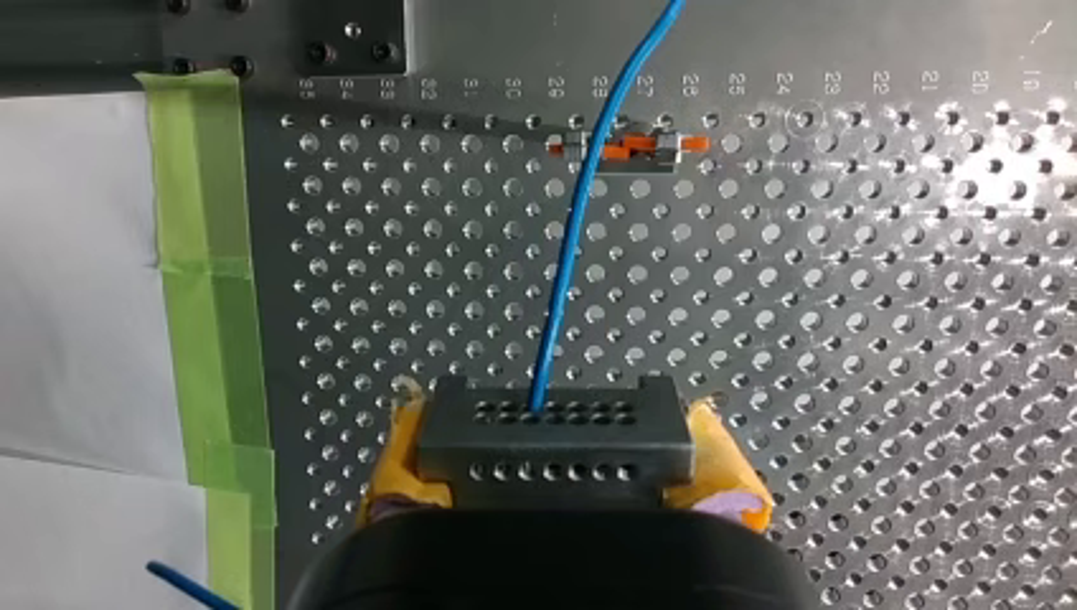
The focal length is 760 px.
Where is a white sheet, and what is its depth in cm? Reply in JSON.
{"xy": [87, 387], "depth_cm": 42.1}
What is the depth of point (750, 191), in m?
0.347
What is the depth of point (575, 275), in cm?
36.6
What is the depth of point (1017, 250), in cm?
33.6
